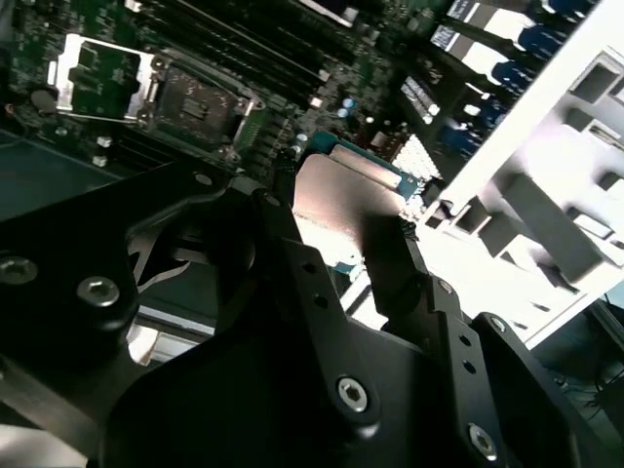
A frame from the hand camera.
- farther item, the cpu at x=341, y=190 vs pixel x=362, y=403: the cpu at x=341, y=190
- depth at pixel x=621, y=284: 57 inches
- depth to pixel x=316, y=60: 12 inches
